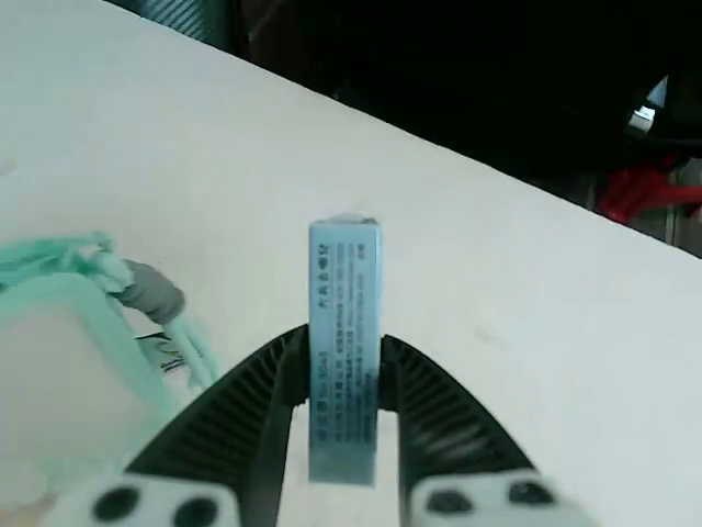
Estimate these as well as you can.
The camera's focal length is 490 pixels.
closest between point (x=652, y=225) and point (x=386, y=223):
point (x=386, y=223)
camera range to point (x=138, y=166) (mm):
409
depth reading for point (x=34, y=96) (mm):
424
